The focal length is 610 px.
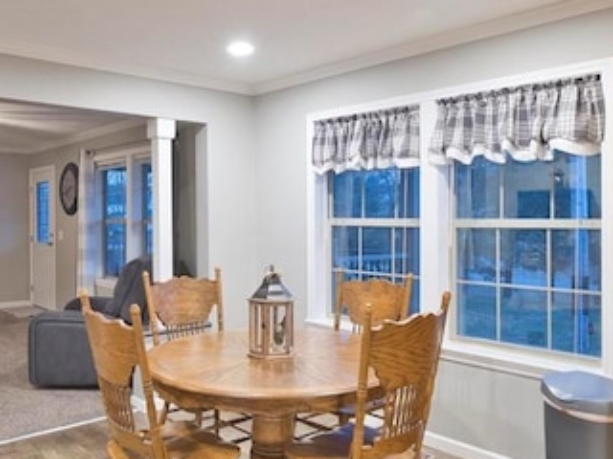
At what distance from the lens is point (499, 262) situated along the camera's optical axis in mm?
3596

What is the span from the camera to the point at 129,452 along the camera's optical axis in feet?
7.58

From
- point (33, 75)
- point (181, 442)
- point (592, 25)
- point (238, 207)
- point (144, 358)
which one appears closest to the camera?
point (144, 358)

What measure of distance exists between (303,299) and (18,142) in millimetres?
5339

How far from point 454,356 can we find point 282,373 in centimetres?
159

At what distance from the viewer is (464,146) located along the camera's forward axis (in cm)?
353

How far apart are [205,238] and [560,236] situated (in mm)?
2492

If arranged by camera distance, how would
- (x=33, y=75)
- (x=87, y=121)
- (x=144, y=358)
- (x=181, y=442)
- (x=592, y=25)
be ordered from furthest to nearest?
(x=87, y=121) > (x=33, y=75) > (x=592, y=25) > (x=181, y=442) > (x=144, y=358)

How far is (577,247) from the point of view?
129 inches

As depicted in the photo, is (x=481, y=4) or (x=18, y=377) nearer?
(x=481, y=4)

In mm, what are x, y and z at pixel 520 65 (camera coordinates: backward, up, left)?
(-3335, 875, -1127)

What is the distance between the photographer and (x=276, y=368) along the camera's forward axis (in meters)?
2.48

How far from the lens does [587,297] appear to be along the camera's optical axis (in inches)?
128

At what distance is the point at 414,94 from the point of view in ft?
12.5

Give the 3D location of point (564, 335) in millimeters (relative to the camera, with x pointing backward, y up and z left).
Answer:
(-3351, -562, -1351)

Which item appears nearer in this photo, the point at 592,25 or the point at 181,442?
the point at 181,442

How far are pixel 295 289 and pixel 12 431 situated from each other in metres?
2.15

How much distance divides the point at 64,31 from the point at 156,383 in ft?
6.93

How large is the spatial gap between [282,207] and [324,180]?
41cm

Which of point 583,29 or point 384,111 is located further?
point 384,111

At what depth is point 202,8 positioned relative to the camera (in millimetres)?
3006

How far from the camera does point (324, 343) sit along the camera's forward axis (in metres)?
2.96

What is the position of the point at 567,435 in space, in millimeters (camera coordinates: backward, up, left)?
(-2684, -871, -1095)
